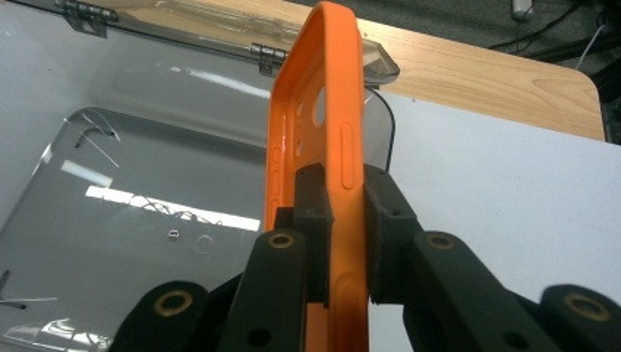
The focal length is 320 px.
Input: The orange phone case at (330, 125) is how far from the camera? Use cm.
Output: 9.3 centimeters.
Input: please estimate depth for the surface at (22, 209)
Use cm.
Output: Depth: 21.7 centimeters.
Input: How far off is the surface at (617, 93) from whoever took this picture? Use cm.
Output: That's 102.8 centimeters.
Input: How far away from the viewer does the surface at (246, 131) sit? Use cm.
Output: Close to 25.3 centimeters.
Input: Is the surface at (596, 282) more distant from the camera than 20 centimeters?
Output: Yes.
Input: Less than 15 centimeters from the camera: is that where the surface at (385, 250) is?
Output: Yes.
